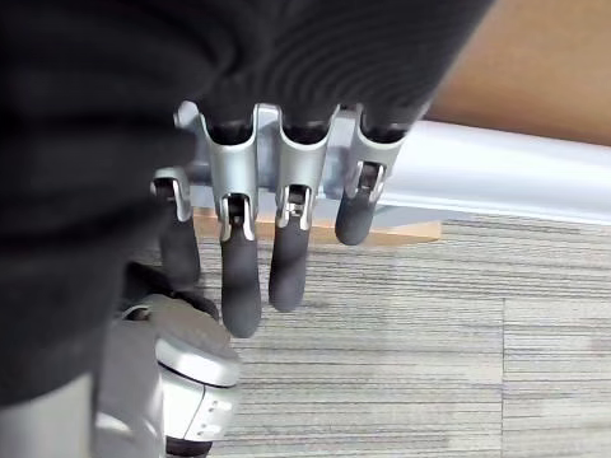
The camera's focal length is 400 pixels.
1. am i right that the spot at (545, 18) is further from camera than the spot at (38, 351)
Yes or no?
Yes.
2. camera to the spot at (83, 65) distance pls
The spot at (83, 65) sits about 2.1 inches away.
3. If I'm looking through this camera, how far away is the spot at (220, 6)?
Roughly 2.4 inches.
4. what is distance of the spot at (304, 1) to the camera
2.5 inches.
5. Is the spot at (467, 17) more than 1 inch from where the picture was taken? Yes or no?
Yes.
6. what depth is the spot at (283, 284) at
I'd estimate 6.0 inches.
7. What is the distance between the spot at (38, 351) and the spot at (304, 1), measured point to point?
Best guess: 3.1 inches.
